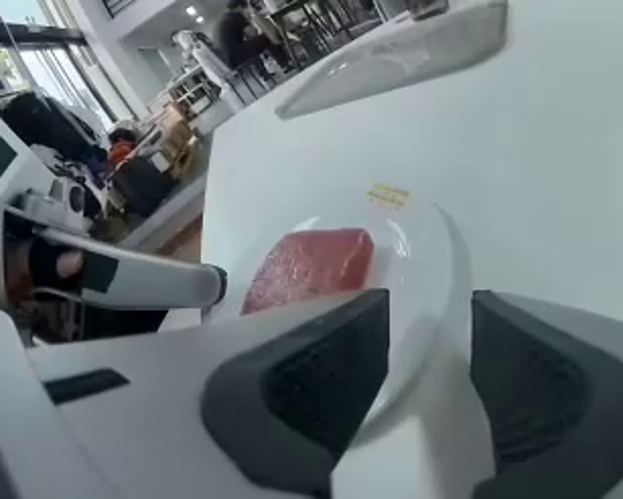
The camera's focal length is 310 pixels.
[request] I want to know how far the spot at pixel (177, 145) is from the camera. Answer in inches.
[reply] 115.9 inches
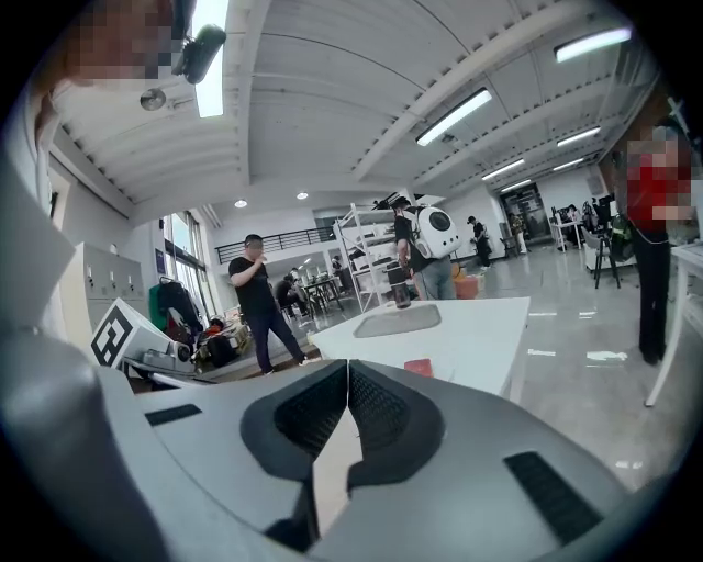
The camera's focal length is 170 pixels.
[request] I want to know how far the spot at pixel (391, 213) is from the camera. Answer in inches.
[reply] 108.9 inches
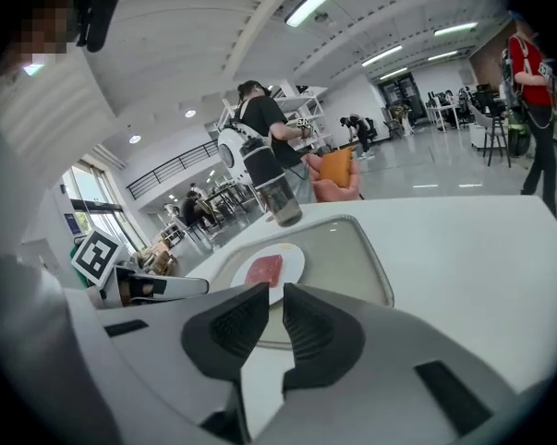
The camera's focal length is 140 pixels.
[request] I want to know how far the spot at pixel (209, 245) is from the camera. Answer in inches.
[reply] 98.0 inches
